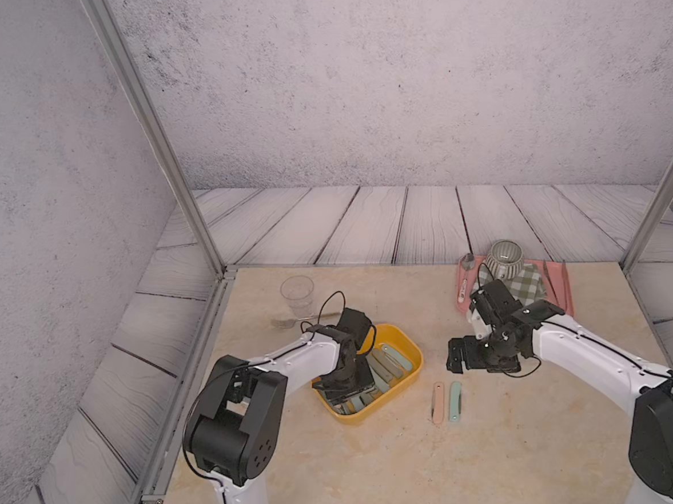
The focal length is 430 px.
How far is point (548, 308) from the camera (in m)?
0.661
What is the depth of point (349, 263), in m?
1.271
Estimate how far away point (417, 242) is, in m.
1.213
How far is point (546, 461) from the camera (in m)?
0.886
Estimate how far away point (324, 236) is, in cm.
119.6
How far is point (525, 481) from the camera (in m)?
0.852
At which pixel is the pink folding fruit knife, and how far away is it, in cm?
(437, 407), 95.1 cm
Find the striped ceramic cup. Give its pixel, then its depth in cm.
(505, 258), 122.1 cm
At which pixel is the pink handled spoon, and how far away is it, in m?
(468, 260), 1.231 m
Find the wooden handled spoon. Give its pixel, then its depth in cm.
(288, 323), 110.2 cm
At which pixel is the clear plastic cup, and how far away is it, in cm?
(299, 290), 112.5 cm
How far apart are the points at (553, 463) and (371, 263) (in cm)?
71.2
